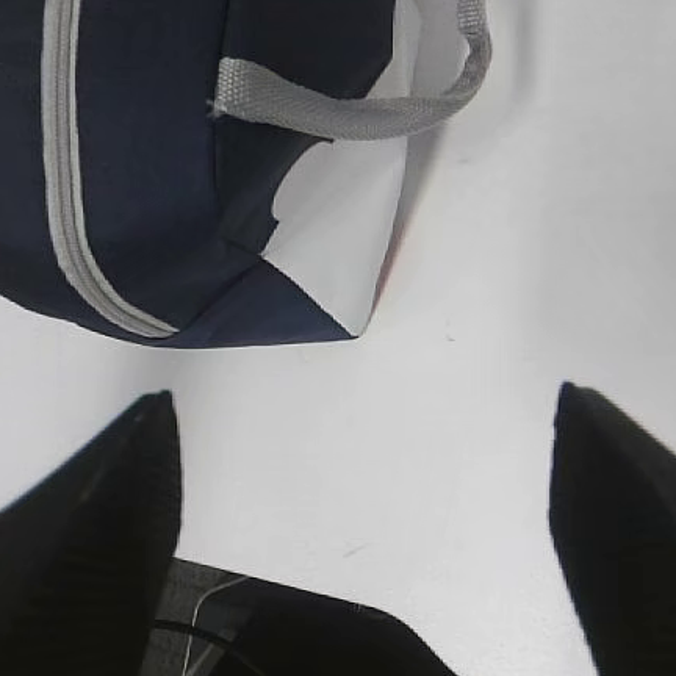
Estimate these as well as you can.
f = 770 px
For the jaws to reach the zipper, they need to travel 3.8 inches to the left, 2.0 inches up and 7.0 inches forward.
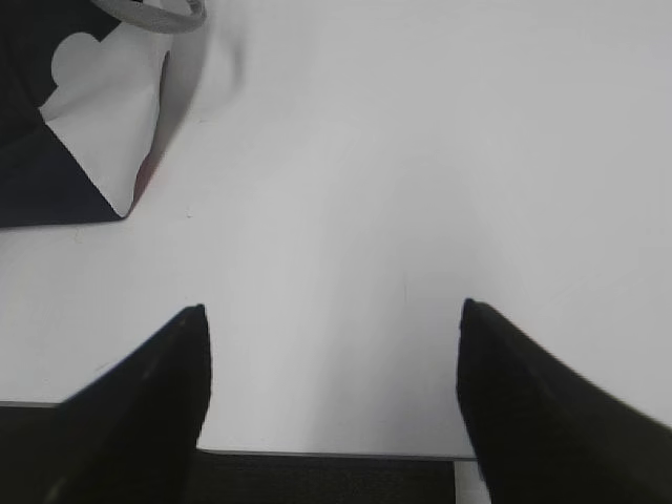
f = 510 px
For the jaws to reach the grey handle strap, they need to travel 4.6 inches to the left, 2.4 inches up and 10.9 inches forward.
